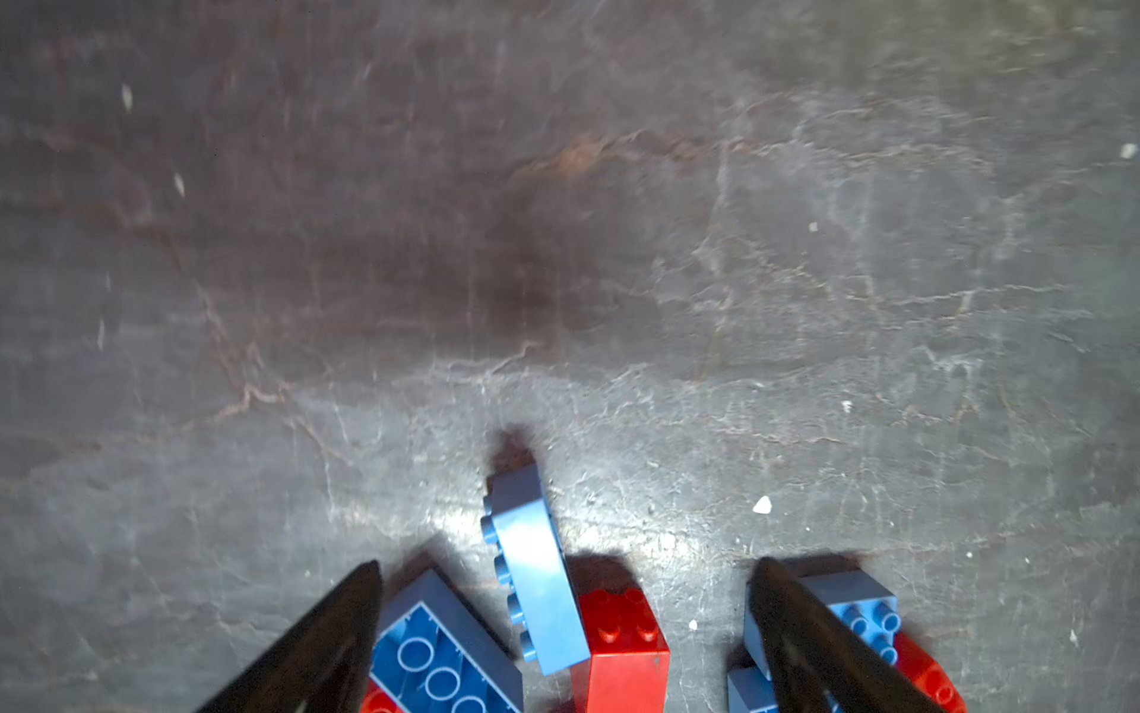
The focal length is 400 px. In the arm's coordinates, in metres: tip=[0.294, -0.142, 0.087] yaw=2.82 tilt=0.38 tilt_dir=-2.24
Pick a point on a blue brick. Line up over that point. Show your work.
Blue brick: pixel (516, 523)
Where the gripper would land: (541, 482)
Gap right in the picture ~ -0.009 m
Gap up in the picture ~ -0.010 m
Picture right, in the arm's axes = (cos(yaw), sin(yaw)) = (cos(2.82), sin(2.82)) = (-0.949, 0.316)
Picture up, in the arm's axes = (-sin(yaw), cos(yaw)) = (-0.316, -0.949)
Move = gap right * picture right + gap up * picture up = -0.009 * (-0.949, 0.316) + (-0.010) * (-0.316, -0.949) = (0.012, 0.007) m
Target = tip + move = (0.294, -0.142) + (0.012, 0.007) = (0.306, -0.135) m
Distance to move = sqrt(0.012**2 + 0.007**2) = 0.014 m
Lined up before the move (within 0.02 m)? 0.014 < 0.02, so yes
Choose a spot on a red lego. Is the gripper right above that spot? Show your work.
Red lego: pixel (619, 681)
Where the gripper would land: (541, 482)
Gap right in the picture ~ 0.029 m
Gap up in the picture ~ -0.076 m
Picture right, in the arm's axes = (cos(yaw), sin(yaw)) = (cos(2.82), sin(2.82)) = (-0.949, 0.316)
Picture up, in the arm's axes = (-sin(yaw), cos(yaw)) = (-0.316, -0.949)
Move = gap right * picture right + gap up * picture up = 0.029 * (-0.949, 0.316) + (-0.076) * (-0.316, -0.949) = (-0.004, 0.081) m
Target = tip + move = (0.294, -0.142) + (-0.004, 0.081) = (0.290, -0.061) m
Distance to move = sqrt((-0.004)**2 + 0.081**2) = 0.081 m
Lined up (within 0.02 m)? 0.081 >= 0.02, so no
